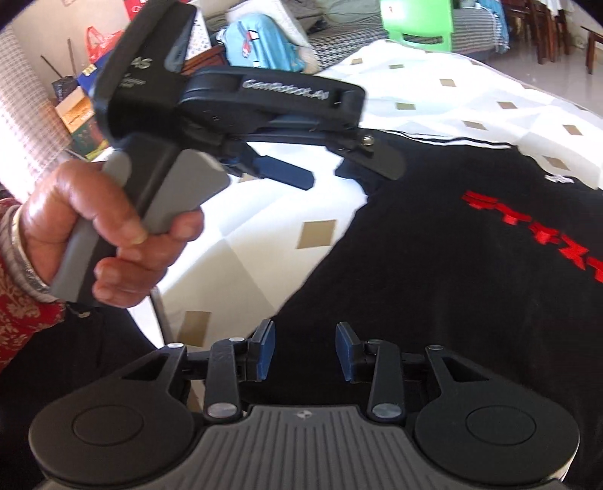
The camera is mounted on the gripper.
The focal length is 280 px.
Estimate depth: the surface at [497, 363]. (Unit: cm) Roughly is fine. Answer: I'd estimate 17 centimetres.
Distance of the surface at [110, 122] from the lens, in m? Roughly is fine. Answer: The surface at [110, 122] sits about 0.11 metres away.
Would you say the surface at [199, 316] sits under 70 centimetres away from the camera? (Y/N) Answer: Y
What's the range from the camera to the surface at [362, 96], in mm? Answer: The depth is 103 millimetres.
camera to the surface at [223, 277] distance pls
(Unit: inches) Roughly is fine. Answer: That's 13 inches.
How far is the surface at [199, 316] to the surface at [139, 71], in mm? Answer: Roughly 273 millimetres.
